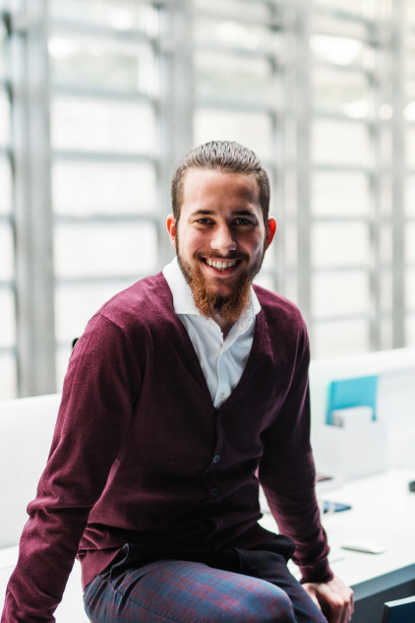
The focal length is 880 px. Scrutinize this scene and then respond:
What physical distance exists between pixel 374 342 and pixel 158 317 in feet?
13.0

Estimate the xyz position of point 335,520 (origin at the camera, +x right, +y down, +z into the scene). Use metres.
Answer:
(0.37, 0.61, 2.55)

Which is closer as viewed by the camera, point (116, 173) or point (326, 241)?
point (116, 173)

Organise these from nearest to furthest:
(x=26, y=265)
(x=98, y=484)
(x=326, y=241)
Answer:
(x=98, y=484)
(x=26, y=265)
(x=326, y=241)

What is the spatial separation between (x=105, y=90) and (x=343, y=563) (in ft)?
8.60

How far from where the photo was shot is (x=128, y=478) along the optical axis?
5.43 ft

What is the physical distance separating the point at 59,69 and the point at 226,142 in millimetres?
2332

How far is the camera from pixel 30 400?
2511mm

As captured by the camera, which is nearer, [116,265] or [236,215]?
[236,215]

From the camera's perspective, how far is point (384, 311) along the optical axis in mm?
5509

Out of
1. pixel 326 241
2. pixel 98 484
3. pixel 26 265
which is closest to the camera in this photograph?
pixel 98 484

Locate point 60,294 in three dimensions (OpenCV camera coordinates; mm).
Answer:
(-670, -76, 3993)

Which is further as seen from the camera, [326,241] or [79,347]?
[326,241]

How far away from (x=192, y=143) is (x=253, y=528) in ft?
9.15

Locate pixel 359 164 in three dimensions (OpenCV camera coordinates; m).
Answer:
(0.93, -0.89, 5.39)

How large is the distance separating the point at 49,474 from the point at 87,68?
2812mm

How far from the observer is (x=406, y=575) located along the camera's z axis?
2.10 m

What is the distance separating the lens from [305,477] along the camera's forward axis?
6.32 feet

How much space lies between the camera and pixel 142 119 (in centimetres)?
423

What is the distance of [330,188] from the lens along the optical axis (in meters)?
5.26

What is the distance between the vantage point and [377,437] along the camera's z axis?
3098 mm

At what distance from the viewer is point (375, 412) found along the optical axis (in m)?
3.19

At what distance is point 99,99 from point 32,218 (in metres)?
0.72
